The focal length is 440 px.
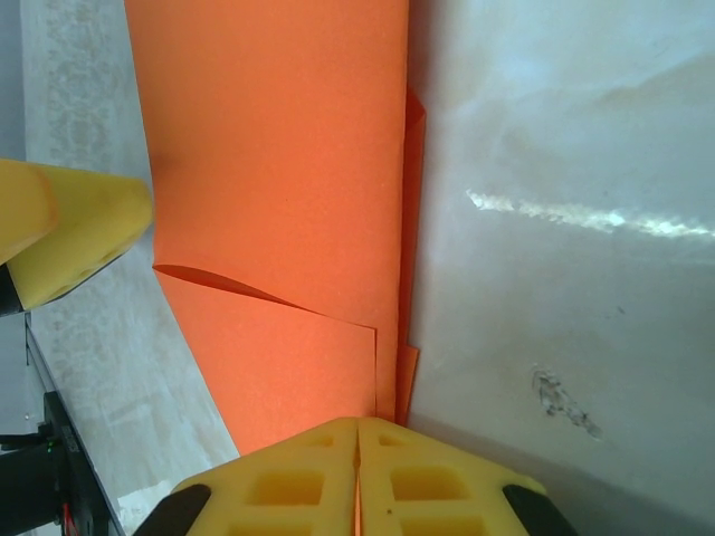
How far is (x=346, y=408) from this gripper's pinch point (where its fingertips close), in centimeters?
0.8

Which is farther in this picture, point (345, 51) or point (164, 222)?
point (164, 222)

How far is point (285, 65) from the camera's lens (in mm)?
100

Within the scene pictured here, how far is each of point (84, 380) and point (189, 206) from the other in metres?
0.251

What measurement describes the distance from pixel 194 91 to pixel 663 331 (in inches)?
5.23

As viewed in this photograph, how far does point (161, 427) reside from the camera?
203 millimetres

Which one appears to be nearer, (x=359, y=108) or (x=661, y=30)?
(x=661, y=30)

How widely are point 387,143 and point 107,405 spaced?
0.272m

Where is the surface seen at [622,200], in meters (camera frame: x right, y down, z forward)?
(0.037, -0.010, 0.061)

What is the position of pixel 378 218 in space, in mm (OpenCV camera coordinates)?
(4, -11, 88)

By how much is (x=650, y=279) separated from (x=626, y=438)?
23 mm

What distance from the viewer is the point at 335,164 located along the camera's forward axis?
0.094 meters

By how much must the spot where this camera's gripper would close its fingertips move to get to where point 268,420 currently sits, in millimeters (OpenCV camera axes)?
(-26, 7, 31)

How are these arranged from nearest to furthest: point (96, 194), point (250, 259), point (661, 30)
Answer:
point (661, 30), point (250, 259), point (96, 194)

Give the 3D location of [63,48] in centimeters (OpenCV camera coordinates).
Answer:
(-21.4, -16.3, 31.6)

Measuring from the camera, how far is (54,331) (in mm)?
403

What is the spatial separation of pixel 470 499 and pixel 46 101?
1.509ft

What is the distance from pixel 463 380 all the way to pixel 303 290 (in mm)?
44

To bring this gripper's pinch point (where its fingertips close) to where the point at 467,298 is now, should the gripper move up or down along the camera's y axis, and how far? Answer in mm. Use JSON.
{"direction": "up", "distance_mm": 31}

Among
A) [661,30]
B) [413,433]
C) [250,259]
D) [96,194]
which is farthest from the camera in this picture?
[96,194]

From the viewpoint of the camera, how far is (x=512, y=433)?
7.4 cm

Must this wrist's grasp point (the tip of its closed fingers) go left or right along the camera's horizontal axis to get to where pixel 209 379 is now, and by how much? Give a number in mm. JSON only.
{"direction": "left", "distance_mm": 52}

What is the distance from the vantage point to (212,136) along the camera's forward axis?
0.418ft

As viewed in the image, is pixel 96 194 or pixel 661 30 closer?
pixel 661 30

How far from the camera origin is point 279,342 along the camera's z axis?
0.383 feet

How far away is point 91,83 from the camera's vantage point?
26.3 cm

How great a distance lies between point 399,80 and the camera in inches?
3.25
